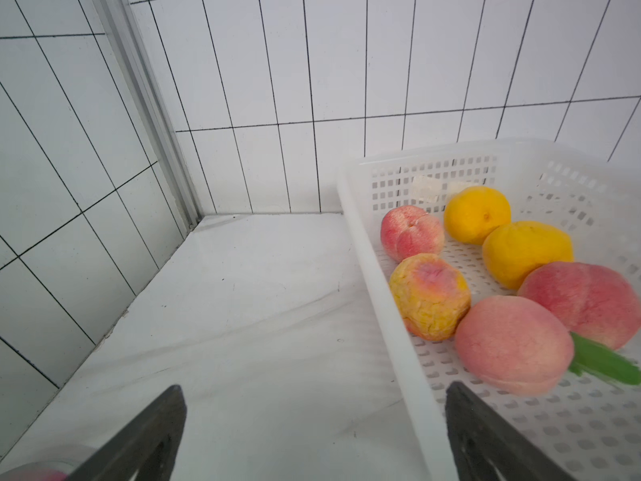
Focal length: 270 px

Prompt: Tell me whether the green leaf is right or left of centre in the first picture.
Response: right

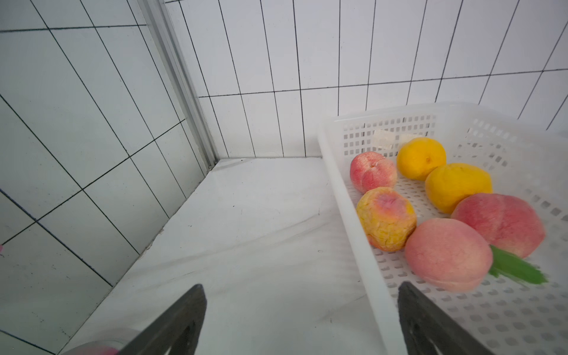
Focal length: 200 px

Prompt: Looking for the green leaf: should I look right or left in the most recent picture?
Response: right

